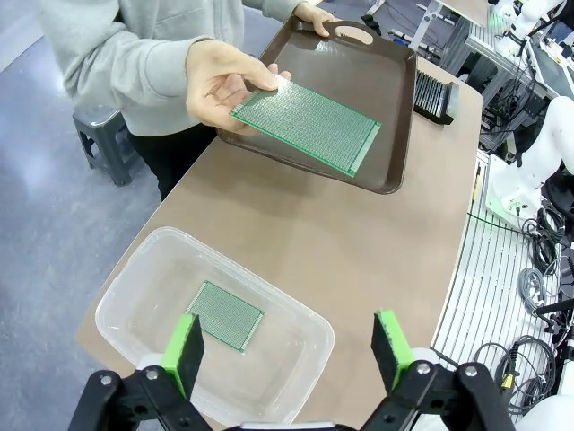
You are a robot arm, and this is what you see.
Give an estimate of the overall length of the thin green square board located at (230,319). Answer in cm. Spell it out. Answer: Twelve centimetres.
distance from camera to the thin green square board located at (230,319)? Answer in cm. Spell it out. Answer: Fifty-three centimetres.
